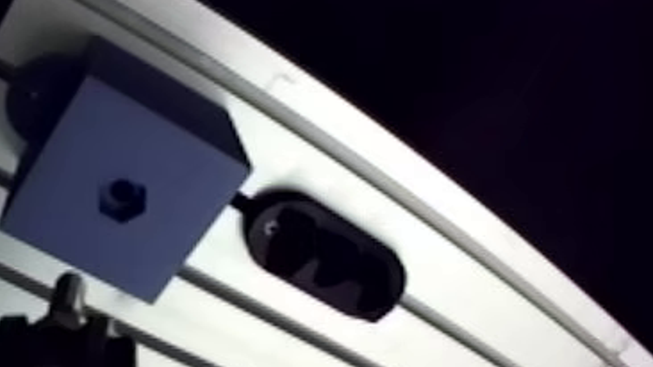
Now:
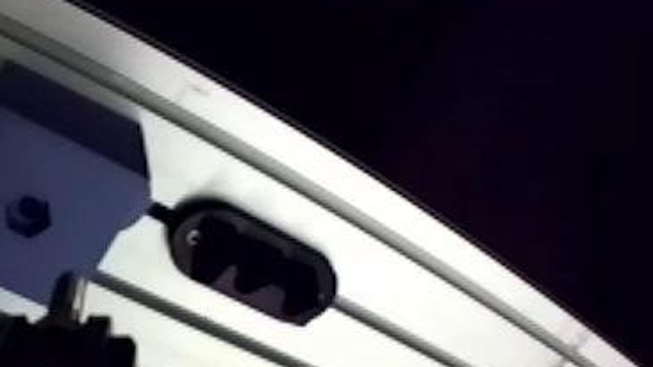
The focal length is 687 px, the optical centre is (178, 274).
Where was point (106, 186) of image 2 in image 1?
[206, 173]
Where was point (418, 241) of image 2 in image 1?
[484, 242]
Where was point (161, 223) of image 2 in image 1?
[239, 212]
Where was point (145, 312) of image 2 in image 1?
[213, 302]
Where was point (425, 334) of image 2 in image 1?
[481, 334]
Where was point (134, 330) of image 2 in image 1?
[200, 319]
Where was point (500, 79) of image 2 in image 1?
[528, 78]
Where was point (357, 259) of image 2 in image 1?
[425, 257]
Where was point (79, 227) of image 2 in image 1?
[175, 214]
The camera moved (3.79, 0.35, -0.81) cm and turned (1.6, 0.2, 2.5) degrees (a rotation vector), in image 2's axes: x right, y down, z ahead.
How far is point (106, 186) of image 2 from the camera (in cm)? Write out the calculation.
Match in image 1: (206, 173)
Lens distortion: small
Without the rotation = (206, 173) rotated by (-1.6, -0.2, -2.5) degrees = (200, 191)
Disparity in x = 200 - 106 = 94 px
Pixels from centre = 200 - 178 = 22 px
Depth = (focal length × move right - pixels from centre × move ahead) / disparity = (687 × 3.79 - 22 × (-0.81)) / 94 = (2603.73 - (-17.82)) / 94 = 2621.55 / 94 = 27.9 cm
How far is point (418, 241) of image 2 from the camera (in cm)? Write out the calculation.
Match in image 1: (484, 242)
Lens distortion: too large to triangulate
Estimated depth ≈ 38.3 cm
